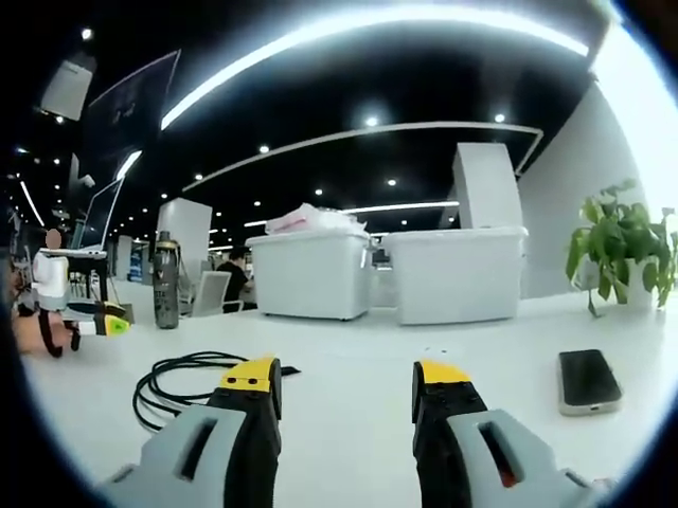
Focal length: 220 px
Question: Which object, the spot at pixel (484, 283) or the spot at pixel (272, 275), has more distance to the camera?
Answer: The spot at pixel (272, 275).

Question: camera to the spot at pixel (479, 183) distance pls
(in mm)
Answer: 2402 mm.

Question: the depth at the spot at pixel (338, 356) in mm?
Answer: 356 mm.

Question: How much more distant from the viewpoint is the spot at pixel (361, 280) than the spot at pixel (385, 423) in mm?
Answer: 566 mm.

Question: Determine whether the spot at pixel (197, 166) is positioned at a distance of less than 7200 mm from the camera. Answer yes or no.
Answer: Yes.

